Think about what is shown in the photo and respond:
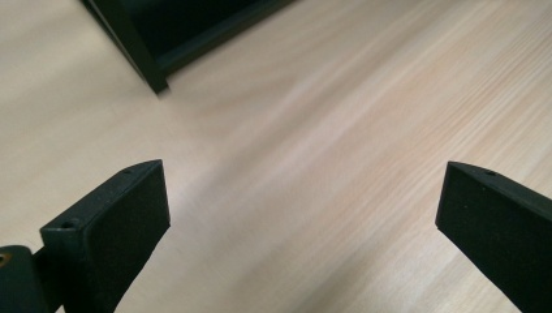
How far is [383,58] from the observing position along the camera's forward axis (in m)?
0.245

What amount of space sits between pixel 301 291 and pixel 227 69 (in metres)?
0.183

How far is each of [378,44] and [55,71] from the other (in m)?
0.292

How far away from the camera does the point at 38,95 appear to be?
24.0cm

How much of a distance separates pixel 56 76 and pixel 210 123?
0.502 ft

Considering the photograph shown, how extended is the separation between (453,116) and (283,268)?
0.171 m

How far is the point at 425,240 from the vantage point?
18.0cm

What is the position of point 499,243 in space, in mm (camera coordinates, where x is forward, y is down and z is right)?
(74, 23, 59)

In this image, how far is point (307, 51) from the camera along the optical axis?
9.91 inches

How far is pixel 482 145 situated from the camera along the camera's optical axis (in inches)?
8.10

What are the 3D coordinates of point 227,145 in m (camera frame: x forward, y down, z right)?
(0.215, -0.009, -0.037)

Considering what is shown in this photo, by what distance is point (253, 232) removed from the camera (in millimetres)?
187

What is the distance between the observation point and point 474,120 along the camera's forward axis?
0.704ft

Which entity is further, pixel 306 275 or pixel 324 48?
pixel 324 48

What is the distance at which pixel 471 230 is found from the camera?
0.083 meters
